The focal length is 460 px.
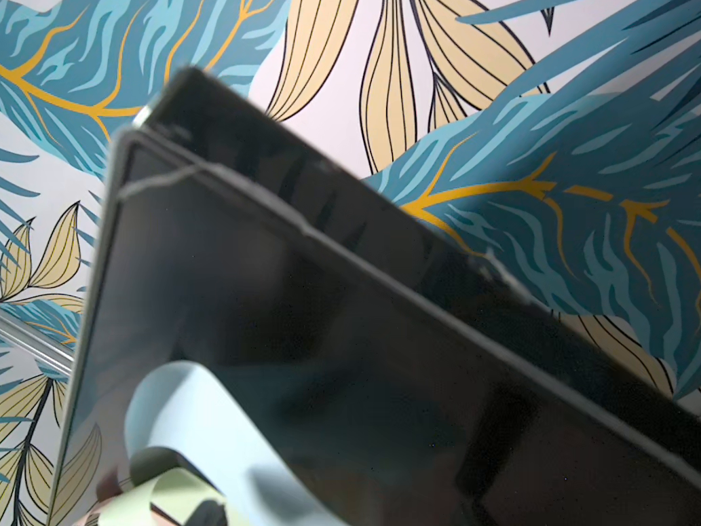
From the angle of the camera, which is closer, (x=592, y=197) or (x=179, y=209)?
(x=179, y=209)

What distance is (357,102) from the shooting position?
42.9 cm

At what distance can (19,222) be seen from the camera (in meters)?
0.666

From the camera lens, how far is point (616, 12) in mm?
339

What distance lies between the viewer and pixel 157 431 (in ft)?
0.373

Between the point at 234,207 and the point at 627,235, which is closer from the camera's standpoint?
the point at 234,207

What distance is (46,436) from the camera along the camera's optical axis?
774mm

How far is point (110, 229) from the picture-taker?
68mm

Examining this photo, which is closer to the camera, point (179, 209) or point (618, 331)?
point (179, 209)

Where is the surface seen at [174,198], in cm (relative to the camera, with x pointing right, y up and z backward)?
(-2.4, 0.8, -6.1)

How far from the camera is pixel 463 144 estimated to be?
0.427m

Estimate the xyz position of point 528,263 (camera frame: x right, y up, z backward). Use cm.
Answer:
(18.5, -0.1, -48.5)

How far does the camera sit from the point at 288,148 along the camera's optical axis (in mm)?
63

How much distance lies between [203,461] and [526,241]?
0.423 metres

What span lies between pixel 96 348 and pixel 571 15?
1.260 ft

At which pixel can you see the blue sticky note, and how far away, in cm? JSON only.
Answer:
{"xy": [203, 418], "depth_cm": 9.8}

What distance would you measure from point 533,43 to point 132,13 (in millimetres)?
368

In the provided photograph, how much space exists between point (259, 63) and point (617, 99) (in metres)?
0.313
